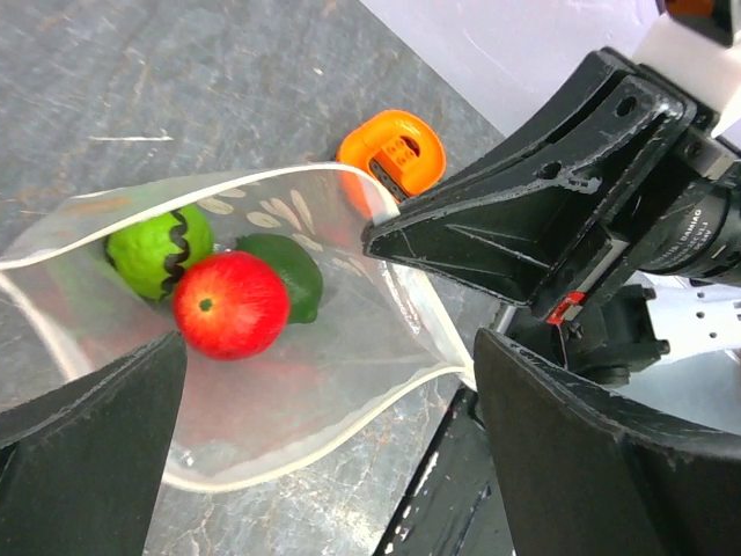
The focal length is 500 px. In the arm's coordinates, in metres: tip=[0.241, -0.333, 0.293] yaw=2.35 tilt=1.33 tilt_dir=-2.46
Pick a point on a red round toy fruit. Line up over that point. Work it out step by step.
Red round toy fruit: at (229, 295)
Spot straight below the gripper: (195, 442)
Error right in the picture ~ -0.003 m
Error up in the picture ~ 0.077 m
Picture right, in the arm's axes = (cos(yaw), sin(yaw)) = (cos(2.35), sin(2.35)) = (-0.703, 0.711)
Picture up, in the arm's axes = (-sin(yaw), cos(yaw)) = (-0.711, -0.703)
Move = error right * picture right + error up * picture up = -0.003 * (-0.703, 0.711) + 0.077 * (-0.711, -0.703) = (-0.053, -0.056) m
New position = tip + move = (0.241, -0.333) + (-0.053, -0.056) = (0.188, -0.389) m
Distance to move = sqrt((-0.053)**2 + (-0.056)**2) = 0.077 m
Lined up to begin with (within 0.02 m)? 0.077 >= 0.02, so no
